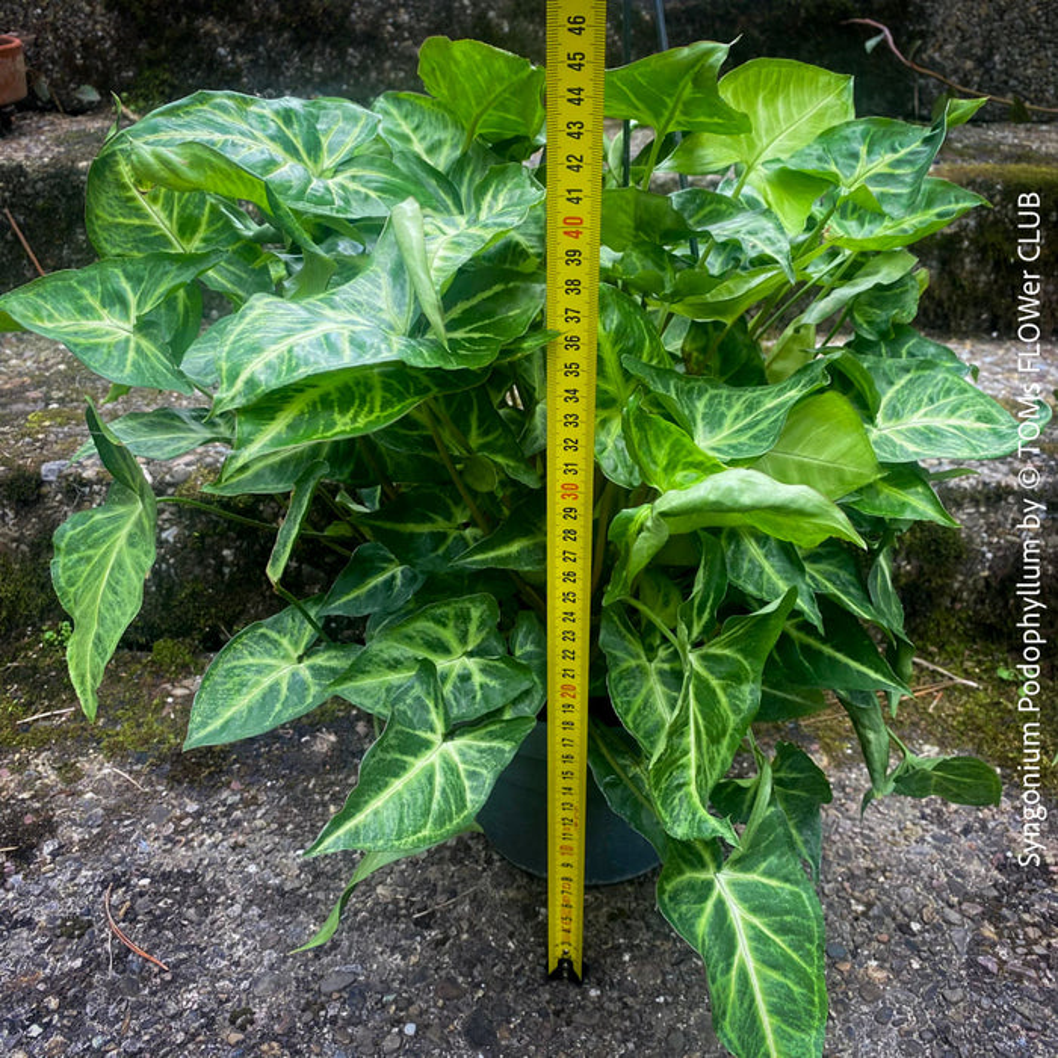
**Grasp planning: width of the arrowhead-shaped leaf at <103, 567>? Round it. Don't use digits.**
five centimetres

**Which spans more at its longest, the twig on ground at <124, 937> or the dark green leaf at <754, 937>?**
the dark green leaf

**Distance of the arrowhead-shaped leaf at <103, 567> from the lens? Round it. Don't use digits.**
eighty-four centimetres

